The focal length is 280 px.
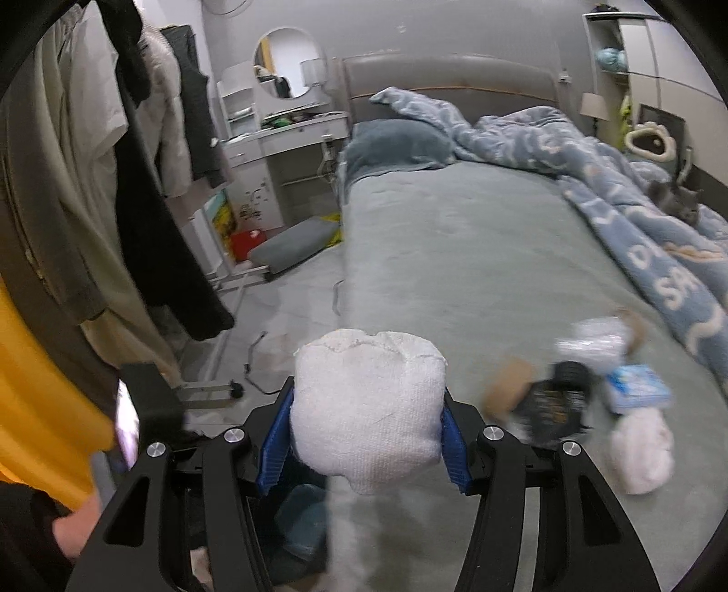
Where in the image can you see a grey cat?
(678, 203)

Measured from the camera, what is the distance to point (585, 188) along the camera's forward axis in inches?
17.47

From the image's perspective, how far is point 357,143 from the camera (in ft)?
3.059

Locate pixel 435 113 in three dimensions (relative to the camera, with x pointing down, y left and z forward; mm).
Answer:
(-858, -322, 1002)

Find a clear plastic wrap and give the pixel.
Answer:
[592, 342]

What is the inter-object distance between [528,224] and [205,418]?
0.980 m

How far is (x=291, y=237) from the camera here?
4.497 feet

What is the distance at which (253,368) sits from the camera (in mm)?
866

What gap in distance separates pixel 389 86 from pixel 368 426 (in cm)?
171.7

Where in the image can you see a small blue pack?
(639, 387)

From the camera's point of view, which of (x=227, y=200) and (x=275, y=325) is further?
(x=227, y=200)

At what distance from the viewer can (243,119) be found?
4.413 feet

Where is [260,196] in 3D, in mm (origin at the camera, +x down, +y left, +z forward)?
(-633, 588, 1452)

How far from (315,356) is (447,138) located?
105.0 cm

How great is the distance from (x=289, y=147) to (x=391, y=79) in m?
0.722

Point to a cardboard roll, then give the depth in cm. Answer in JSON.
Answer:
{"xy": [512, 387], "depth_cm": 16.7}

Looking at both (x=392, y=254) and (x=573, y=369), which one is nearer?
(x=573, y=369)

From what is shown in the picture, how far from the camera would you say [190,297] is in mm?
515

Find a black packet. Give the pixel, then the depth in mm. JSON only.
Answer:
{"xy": [553, 405], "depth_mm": 163}

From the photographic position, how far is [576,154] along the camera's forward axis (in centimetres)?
47.0

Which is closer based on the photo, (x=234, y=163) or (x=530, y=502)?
(x=530, y=502)

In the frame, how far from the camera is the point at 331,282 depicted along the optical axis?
46.44 inches

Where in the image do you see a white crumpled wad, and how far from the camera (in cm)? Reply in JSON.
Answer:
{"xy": [369, 410], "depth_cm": 9.0}
